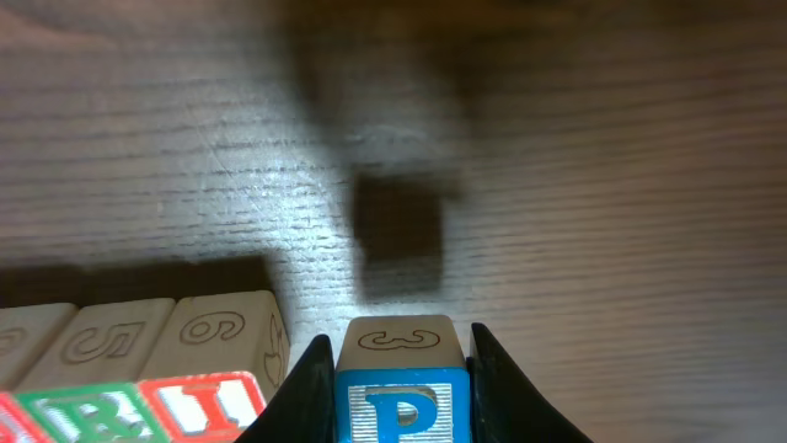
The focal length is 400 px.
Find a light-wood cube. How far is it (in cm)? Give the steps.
Pixel: (214, 371)
Edges: (143, 370), (287, 363)
Size in pixels = √((287 − 143)² + (370 − 363)²) = 144 px
Real size ≈ 3.9 cm
Distance = focal length × real size ÷ size in pixels = 400 × 3.9 ÷ 144 = 10.8 cm
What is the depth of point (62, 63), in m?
0.09
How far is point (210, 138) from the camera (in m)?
0.10
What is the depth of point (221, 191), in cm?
10.6
